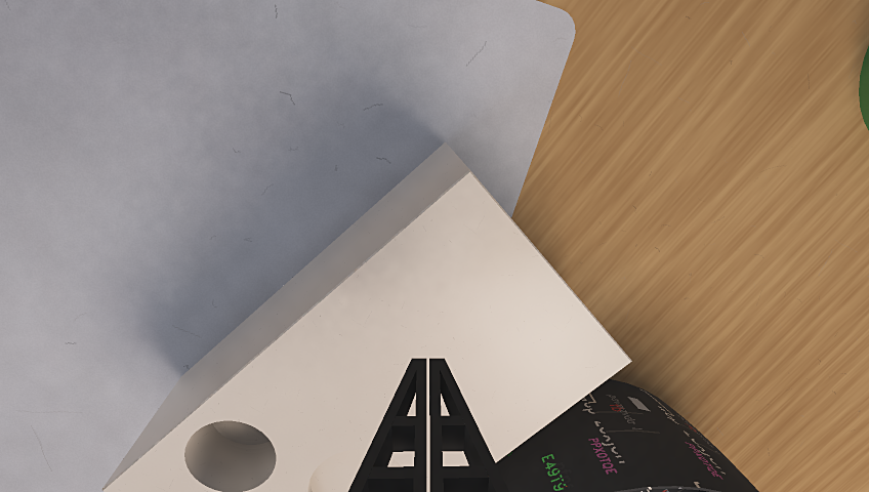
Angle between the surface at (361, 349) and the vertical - 90 deg
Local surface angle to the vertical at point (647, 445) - 1 deg
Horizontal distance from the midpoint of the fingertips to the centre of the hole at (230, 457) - 0.090 metres
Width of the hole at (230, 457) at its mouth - 0.033 metres
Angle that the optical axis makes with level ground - 71 deg
